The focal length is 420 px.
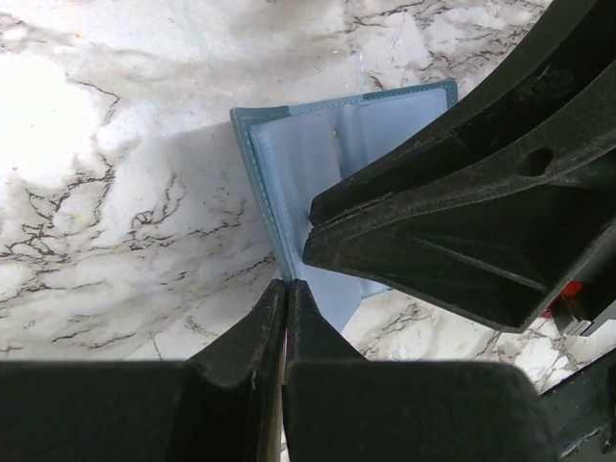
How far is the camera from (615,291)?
12.5 centimetres

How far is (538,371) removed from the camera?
313 mm

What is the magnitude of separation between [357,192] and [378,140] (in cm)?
6.4

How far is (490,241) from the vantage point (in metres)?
0.13

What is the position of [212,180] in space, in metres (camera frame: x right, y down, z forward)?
(-0.041, -0.022, 0.180)

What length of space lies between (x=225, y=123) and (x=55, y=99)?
0.206ft

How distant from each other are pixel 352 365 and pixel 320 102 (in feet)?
0.55

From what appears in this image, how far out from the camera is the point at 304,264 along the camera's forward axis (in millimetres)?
154

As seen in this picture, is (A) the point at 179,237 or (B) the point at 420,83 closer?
(A) the point at 179,237

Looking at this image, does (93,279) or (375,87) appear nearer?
(93,279)

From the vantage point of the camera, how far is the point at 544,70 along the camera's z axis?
119 mm

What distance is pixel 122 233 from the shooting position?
0.17m

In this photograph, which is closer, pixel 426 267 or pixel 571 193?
pixel 571 193

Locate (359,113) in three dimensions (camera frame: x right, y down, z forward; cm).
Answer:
(2.4, -5.6, 19.8)

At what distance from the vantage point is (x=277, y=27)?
0.597 feet

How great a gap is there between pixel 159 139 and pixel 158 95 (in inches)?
0.66

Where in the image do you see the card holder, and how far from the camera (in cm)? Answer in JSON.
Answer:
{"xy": [307, 159], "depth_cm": 16.2}

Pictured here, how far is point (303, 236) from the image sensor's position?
0.513ft
